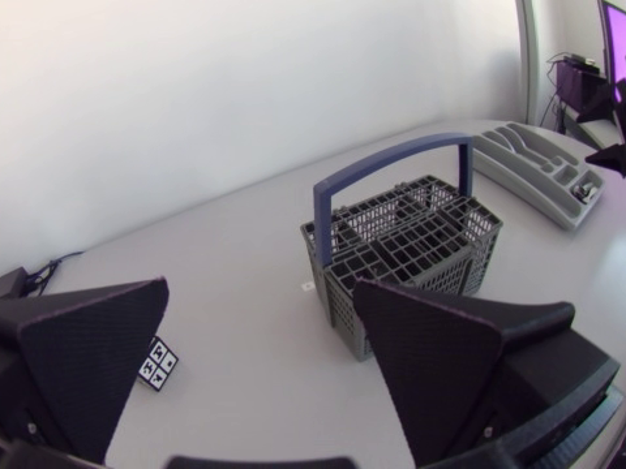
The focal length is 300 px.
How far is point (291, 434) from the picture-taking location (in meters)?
0.27

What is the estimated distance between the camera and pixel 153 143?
1.898 feet

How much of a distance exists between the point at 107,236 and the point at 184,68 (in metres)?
0.47

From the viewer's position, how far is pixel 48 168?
0.48 meters

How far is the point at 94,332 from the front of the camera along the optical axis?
5.4cm

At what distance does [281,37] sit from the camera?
576mm

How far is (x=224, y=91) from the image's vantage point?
23.31 inches

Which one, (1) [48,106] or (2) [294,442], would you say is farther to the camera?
(1) [48,106]

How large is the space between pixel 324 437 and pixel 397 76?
870mm

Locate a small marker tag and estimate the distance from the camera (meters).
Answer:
[158,365], 0.321 meters

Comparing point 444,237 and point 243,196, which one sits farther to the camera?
point 243,196

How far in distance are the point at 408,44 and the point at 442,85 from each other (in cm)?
20.6

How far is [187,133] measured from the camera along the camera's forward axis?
60.4 centimetres

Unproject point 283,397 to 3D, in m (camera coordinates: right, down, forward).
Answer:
(-0.027, 0.194, 0.312)

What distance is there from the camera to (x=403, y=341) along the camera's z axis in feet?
0.26

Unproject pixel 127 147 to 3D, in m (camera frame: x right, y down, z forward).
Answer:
(-0.417, -0.195, 0.553)

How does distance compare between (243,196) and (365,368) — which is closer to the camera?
(365,368)

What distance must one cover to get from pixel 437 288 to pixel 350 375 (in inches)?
5.58
